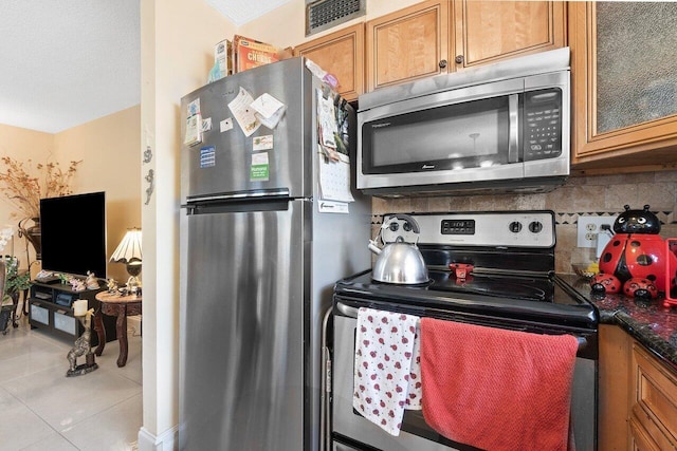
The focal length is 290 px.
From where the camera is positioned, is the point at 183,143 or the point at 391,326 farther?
the point at 183,143

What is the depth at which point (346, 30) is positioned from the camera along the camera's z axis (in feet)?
4.88

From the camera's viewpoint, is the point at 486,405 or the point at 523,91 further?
the point at 523,91

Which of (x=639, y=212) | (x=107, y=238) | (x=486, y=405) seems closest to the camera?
(x=486, y=405)

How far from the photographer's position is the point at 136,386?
211cm

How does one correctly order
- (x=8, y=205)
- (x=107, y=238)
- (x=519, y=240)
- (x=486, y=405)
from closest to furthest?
(x=486, y=405), (x=519, y=240), (x=107, y=238), (x=8, y=205)

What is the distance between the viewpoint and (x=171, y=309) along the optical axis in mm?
1496

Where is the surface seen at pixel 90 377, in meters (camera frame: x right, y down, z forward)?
(-1.88, 1.16, 2.21)

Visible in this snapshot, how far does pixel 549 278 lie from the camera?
1.25 meters

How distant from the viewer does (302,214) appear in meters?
1.10

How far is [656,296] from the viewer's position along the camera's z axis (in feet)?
2.96

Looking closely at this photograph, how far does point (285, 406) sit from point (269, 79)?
1.28m

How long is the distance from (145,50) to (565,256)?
222cm

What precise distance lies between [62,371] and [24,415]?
2.09 ft

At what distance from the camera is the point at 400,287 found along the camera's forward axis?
1041mm

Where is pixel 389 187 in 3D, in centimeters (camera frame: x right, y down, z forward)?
(23, -17, 132)

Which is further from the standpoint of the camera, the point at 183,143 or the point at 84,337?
the point at 84,337

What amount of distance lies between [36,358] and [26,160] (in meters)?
2.85

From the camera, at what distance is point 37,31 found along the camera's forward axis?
2.01 meters

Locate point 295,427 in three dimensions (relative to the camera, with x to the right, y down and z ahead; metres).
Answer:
(-0.16, 0.76, 1.09)

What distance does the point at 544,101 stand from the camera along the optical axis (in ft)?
3.40

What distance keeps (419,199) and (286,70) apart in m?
0.92

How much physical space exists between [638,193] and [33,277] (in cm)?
610
